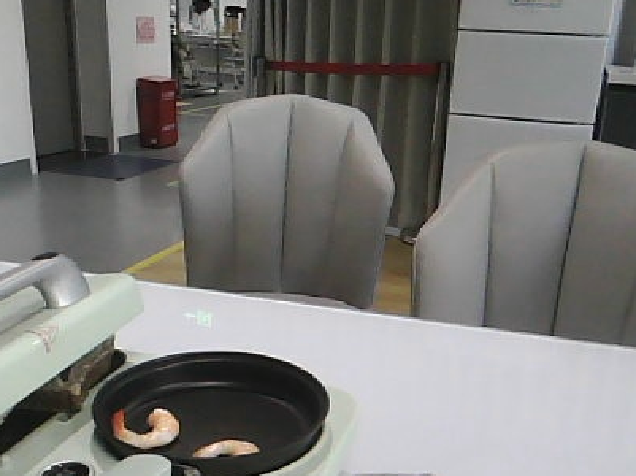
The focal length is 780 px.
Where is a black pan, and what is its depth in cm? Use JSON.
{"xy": [224, 394], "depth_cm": 61.0}
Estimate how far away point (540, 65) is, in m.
3.040
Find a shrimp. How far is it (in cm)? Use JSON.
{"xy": [165, 426], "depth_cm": 54.2}
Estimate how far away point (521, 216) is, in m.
1.328
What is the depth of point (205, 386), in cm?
61.6
